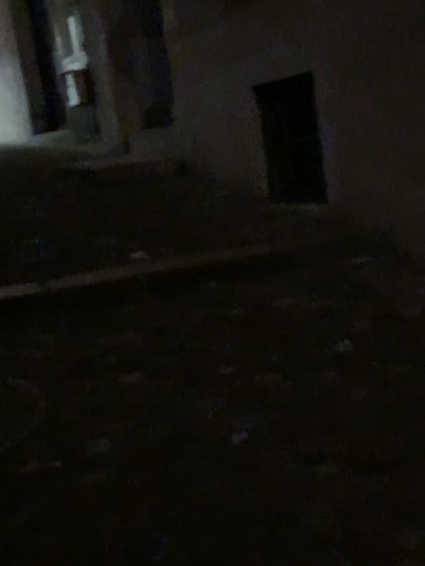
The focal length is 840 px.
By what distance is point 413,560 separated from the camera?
6.65 feet

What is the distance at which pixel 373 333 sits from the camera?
330cm

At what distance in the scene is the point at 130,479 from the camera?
239 cm

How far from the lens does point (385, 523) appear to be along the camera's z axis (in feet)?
7.12

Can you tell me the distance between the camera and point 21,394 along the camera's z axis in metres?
2.91

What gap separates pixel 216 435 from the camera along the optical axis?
2.62 metres

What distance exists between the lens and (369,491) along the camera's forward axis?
7.59 ft

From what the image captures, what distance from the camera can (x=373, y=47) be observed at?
3.98 meters

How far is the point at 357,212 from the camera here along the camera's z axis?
14.6 ft
